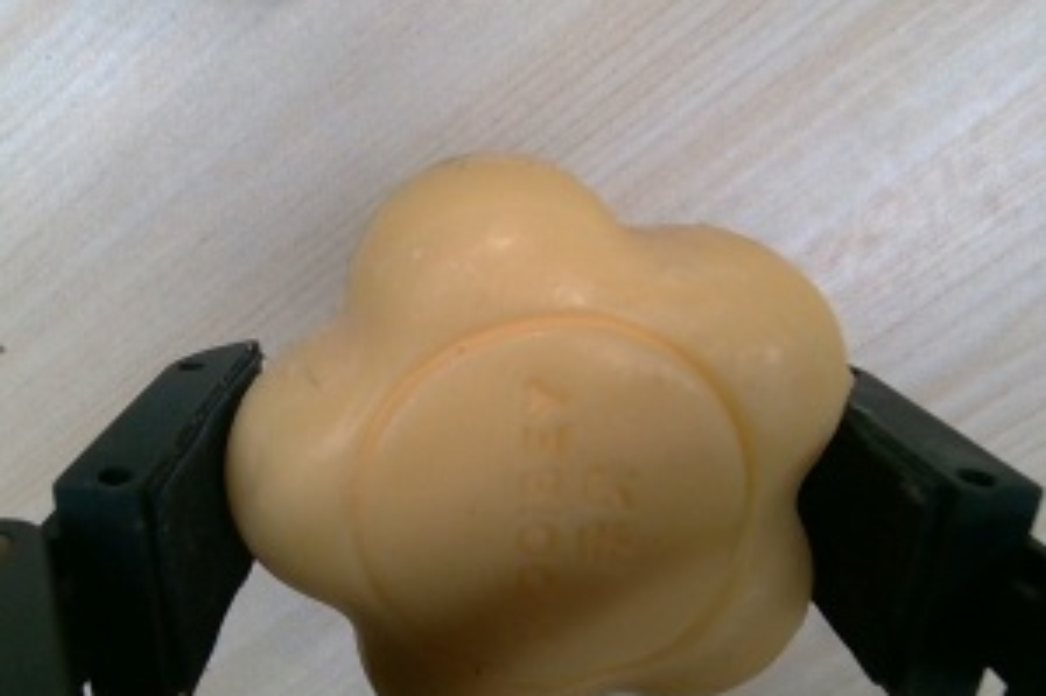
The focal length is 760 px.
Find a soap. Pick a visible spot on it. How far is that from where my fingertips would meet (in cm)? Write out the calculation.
Where the fingertips would meet: pixel (526, 449), depth ≈ 11.4 cm
Soap: pixel (526, 445), depth ≈ 7.3 cm
Ahead = object depth − fingertip depth = 7.3 − 11.4 = -4.1 cm
Right of the fingertips ≈ -0.3 cm
Down from the fingertips ≈ -0.3 cm
Distance = √(ahead² + right² + down²) = √((-4.1)² + (-0.3)² + (-0.3)²) = 4.1 cm
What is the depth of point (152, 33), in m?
0.132
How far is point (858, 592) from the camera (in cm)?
8.2
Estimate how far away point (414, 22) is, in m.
0.132
